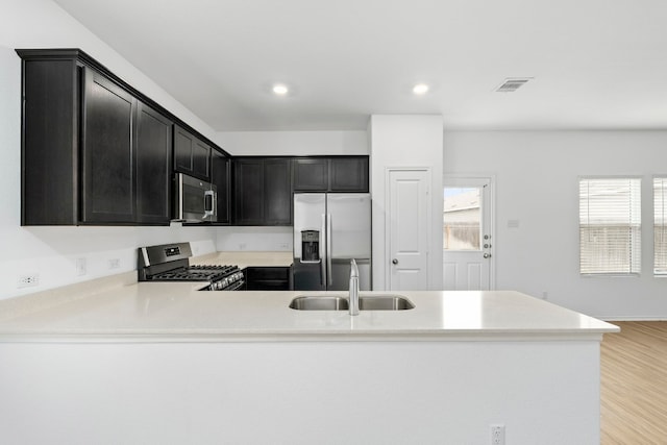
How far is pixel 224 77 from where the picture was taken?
10.6 feet

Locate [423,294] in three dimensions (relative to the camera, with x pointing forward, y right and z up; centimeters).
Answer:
(240, 60, -48)

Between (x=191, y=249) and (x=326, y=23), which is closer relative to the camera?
(x=326, y=23)

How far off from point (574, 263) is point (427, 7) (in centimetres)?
447

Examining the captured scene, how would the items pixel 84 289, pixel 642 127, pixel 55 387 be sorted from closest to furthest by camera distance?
pixel 55 387 < pixel 84 289 < pixel 642 127

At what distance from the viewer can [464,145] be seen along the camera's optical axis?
16.7 ft

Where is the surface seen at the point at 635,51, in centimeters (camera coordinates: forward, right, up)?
(277, 233, 132)

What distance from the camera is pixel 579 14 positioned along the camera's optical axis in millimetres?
2262

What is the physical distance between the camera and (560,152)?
510 centimetres

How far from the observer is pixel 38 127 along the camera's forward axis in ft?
6.03

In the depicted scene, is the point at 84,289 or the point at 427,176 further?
the point at 427,176

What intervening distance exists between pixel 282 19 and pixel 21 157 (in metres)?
1.69

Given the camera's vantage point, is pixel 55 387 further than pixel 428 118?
No

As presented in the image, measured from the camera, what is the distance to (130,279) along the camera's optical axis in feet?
9.51

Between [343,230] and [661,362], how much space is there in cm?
350

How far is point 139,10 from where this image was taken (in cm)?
221

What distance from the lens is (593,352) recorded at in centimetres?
169

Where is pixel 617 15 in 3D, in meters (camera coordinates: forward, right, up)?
(2.28, 1.81, 1.32)

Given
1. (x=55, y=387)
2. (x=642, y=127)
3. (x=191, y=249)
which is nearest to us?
(x=55, y=387)

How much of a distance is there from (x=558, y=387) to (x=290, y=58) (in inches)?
110

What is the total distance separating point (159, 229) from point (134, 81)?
4.36 ft

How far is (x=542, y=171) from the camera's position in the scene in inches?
200

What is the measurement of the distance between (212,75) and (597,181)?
209 inches
